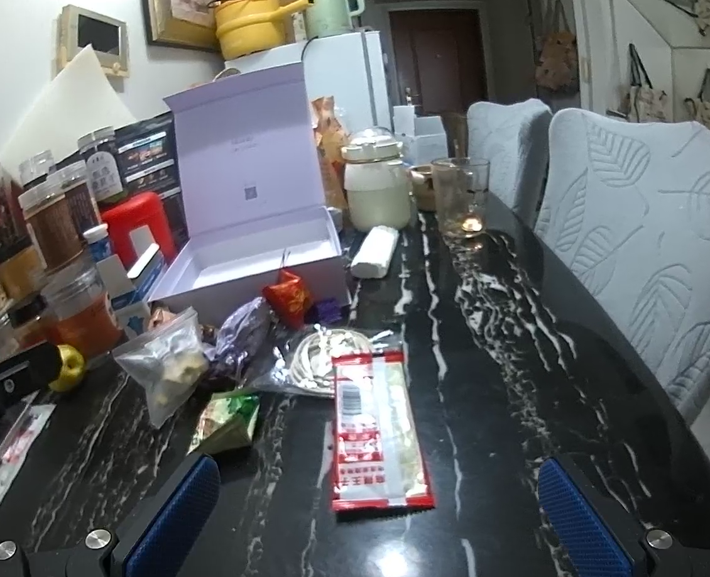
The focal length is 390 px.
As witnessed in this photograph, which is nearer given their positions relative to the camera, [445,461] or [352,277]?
[445,461]

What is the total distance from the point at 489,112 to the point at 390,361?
88.6 cm

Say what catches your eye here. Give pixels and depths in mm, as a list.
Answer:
- red-and-white packet (378, 434): 234 mm
- small red packet (290, 296): 347 mm

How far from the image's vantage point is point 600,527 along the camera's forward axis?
6.0cm

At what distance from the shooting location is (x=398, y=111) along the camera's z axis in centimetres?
104.4

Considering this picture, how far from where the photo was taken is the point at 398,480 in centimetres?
20.5

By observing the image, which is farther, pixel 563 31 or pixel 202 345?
pixel 563 31

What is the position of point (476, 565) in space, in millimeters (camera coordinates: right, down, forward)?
(62, 141, 154)

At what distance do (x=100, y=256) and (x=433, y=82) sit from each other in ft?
12.935

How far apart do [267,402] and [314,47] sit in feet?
3.810

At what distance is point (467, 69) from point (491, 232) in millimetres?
3730

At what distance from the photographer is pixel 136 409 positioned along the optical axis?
1.023 feet

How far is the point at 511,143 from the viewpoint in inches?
30.94

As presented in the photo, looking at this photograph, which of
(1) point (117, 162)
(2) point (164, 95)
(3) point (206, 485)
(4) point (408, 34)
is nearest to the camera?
(3) point (206, 485)

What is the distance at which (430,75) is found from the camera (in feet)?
11.545

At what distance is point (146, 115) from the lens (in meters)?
0.806

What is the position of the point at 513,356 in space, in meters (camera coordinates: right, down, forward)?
(0.133, 0.054, 0.301)

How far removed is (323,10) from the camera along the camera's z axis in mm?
1020
